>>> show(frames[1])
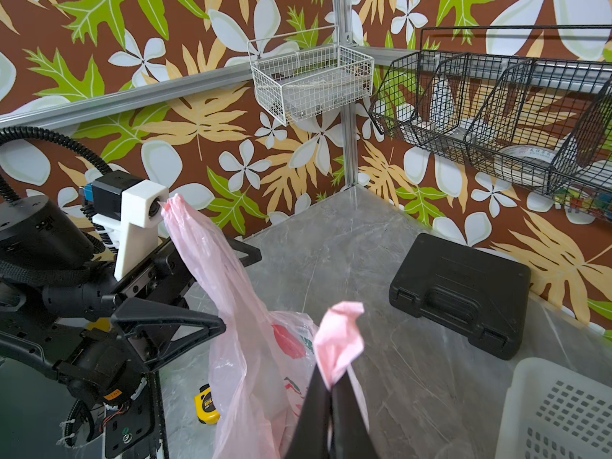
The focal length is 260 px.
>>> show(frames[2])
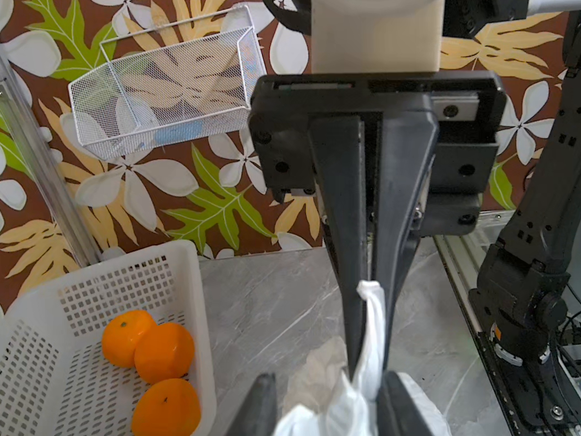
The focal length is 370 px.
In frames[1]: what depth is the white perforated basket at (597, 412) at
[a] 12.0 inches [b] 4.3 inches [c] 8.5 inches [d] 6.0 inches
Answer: [a]
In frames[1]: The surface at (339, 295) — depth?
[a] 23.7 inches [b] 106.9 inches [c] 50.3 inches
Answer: [a]
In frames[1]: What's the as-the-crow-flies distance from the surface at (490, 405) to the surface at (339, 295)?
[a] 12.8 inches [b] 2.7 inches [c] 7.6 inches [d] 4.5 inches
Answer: [a]
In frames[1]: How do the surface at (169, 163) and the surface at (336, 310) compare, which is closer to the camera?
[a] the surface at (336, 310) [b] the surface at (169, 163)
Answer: [a]
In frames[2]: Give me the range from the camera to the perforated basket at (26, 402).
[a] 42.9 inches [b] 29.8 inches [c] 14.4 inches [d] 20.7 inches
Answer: [d]
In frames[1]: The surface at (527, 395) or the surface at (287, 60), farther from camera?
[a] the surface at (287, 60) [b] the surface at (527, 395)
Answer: [a]
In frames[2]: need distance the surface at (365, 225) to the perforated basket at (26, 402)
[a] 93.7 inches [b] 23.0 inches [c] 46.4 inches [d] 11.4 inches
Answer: [b]
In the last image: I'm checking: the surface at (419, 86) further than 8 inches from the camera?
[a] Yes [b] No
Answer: [b]
